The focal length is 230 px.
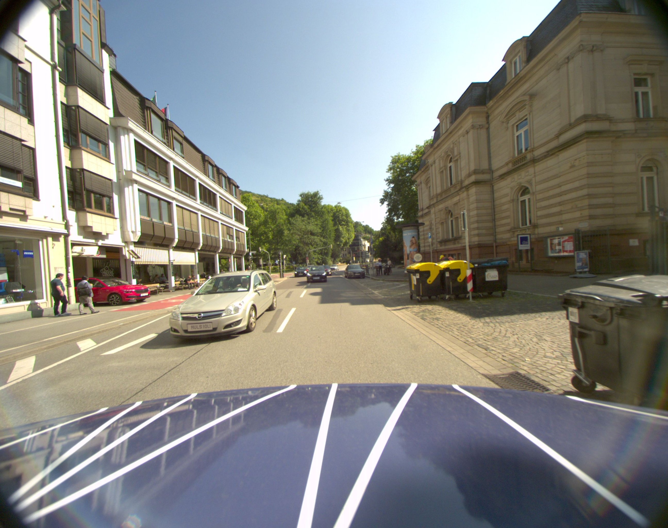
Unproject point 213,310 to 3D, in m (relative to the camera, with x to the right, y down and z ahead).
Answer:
(-2.67, 0.95, 5.15)

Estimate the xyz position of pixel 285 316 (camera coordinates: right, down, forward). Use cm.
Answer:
(-163, 166, 777)

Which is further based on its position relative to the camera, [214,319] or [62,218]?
[62,218]

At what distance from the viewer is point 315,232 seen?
249 ft

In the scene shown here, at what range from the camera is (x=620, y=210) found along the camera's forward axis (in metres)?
11.3

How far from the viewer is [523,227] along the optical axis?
609 inches

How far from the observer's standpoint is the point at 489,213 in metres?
17.2

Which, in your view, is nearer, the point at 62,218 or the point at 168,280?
the point at 62,218

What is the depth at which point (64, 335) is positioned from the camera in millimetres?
7119

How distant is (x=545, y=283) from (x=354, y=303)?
8684 mm

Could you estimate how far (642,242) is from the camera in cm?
1140

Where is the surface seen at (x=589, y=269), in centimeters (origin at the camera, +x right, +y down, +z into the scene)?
(1131, 15, 1044)

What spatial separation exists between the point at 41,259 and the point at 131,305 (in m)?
4.11

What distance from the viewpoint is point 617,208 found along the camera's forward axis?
11280 millimetres

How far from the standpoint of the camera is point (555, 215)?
12761 mm

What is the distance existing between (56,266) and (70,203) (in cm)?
371

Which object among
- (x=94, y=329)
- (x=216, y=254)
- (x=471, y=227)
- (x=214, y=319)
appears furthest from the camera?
(x=216, y=254)

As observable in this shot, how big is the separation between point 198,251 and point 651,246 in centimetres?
2937

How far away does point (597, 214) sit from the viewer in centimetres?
1114

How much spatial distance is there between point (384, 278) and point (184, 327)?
18185mm

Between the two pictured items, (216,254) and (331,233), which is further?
(331,233)

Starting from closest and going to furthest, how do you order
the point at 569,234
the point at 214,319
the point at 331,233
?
the point at 214,319, the point at 569,234, the point at 331,233

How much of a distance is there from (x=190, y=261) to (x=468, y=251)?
80.0 feet
